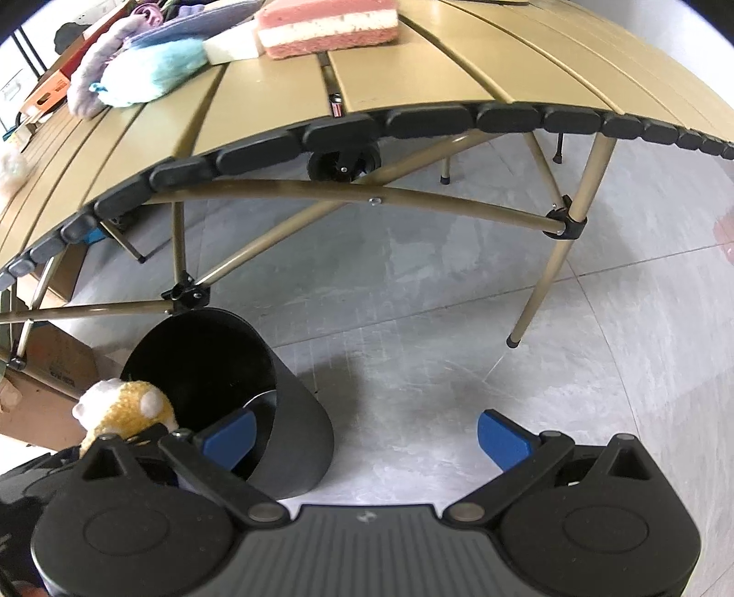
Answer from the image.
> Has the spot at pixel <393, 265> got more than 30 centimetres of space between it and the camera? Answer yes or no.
yes
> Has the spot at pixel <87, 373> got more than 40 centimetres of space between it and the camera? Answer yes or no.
yes
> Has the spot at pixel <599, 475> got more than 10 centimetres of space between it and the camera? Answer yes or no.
no
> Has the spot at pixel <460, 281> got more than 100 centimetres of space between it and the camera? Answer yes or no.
no
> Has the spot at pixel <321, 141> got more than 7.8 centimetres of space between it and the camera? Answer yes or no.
yes
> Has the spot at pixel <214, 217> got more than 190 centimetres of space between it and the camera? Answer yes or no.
no
